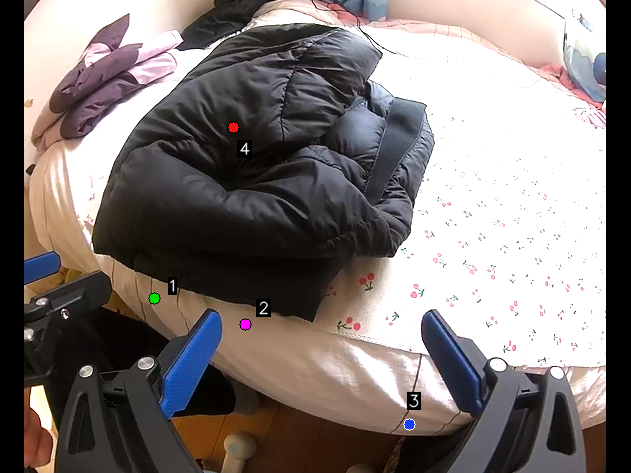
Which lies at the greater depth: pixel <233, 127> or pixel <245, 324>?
Pixel <245, 324>.
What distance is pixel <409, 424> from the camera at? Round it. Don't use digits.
Twenty centimetres.
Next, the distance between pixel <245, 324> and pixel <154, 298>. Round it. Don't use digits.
Sixteen centimetres.
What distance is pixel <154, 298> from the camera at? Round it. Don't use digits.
Twenty-nine centimetres.
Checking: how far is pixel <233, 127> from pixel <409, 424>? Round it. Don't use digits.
Thirty-six centimetres.
